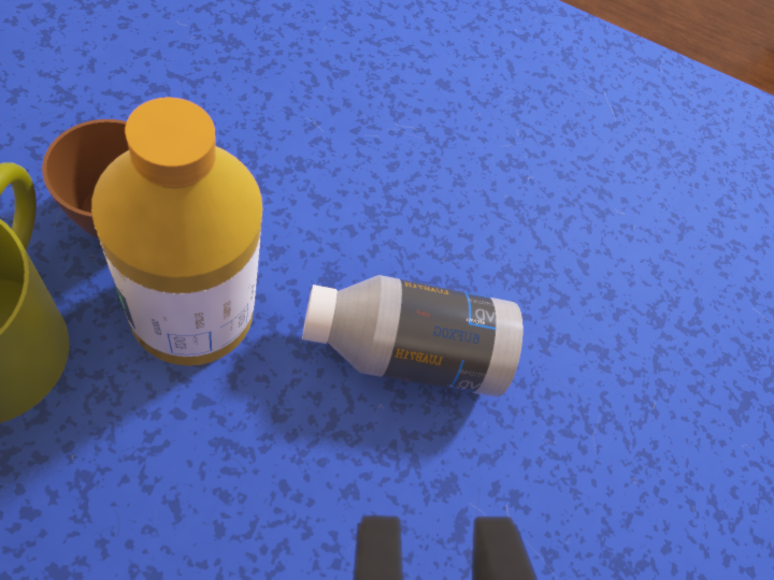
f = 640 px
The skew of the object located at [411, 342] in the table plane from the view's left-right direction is 6 deg.
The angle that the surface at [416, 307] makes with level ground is 4 deg.
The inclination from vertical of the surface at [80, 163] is 13 deg.
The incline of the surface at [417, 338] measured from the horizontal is 31 deg.
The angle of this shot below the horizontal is 61 deg.
